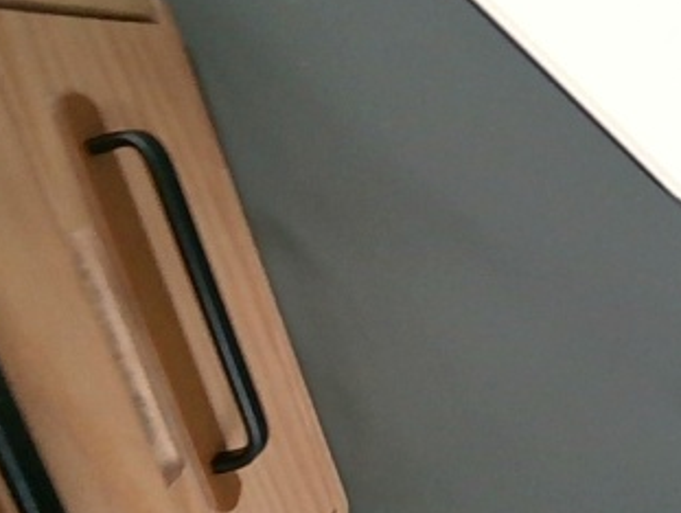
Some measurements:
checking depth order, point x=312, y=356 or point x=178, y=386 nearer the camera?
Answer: point x=178, y=386
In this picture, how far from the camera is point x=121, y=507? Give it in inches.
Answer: about 14.1 in
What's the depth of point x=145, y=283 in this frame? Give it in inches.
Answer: about 16.5 in
